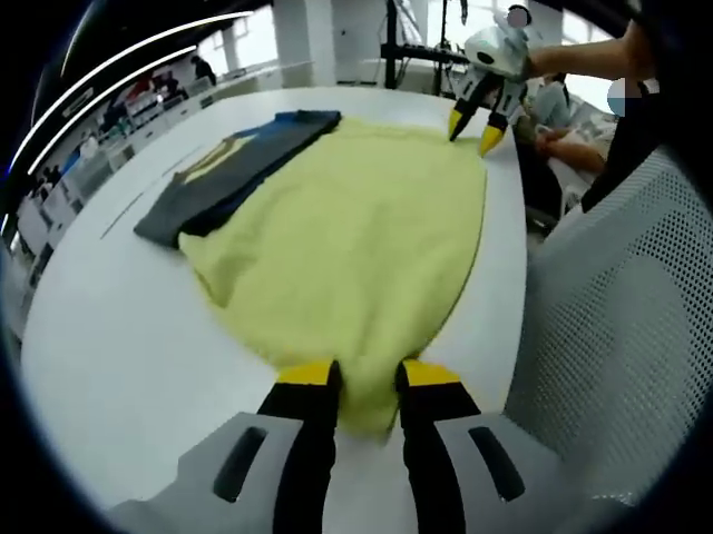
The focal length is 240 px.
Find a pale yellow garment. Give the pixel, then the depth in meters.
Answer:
(357, 234), 0.182 meters

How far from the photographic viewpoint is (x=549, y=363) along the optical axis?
10.6 cm

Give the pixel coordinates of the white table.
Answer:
[123,345]

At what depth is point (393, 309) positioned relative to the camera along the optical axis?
142 mm

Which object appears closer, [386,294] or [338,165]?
[386,294]

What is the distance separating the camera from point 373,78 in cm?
368.5

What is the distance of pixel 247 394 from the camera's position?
0.11 metres

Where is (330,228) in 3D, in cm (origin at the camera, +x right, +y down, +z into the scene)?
(-2.8, -2.6, 18.6)

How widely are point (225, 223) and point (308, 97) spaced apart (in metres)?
0.52

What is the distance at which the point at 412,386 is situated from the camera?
0.09m

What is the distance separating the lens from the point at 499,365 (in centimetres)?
11.7

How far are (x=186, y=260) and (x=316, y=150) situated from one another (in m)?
0.20

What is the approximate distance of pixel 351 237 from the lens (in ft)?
0.59

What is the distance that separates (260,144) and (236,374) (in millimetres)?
320

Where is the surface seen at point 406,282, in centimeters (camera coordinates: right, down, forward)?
(2.6, 1.3, 15.4)

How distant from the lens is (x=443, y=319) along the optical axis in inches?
5.46

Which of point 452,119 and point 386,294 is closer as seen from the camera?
point 386,294

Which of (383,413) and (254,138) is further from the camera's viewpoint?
(254,138)

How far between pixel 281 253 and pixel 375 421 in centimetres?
13.2

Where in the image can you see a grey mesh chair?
(624, 312)
